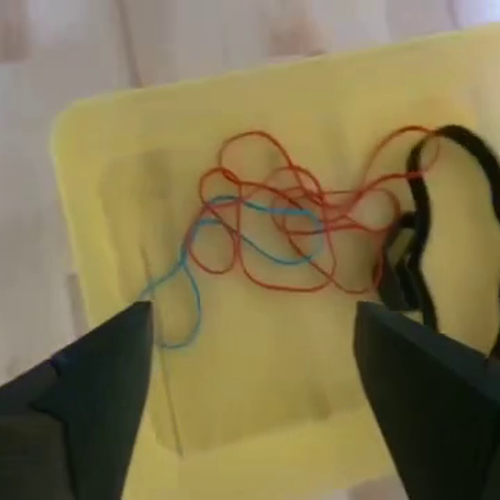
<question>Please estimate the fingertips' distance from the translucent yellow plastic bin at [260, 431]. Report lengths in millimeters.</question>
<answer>162</answer>
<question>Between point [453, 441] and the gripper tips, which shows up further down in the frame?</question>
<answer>point [453, 441]</answer>
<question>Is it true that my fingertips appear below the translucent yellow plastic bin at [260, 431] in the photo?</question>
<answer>no</answer>
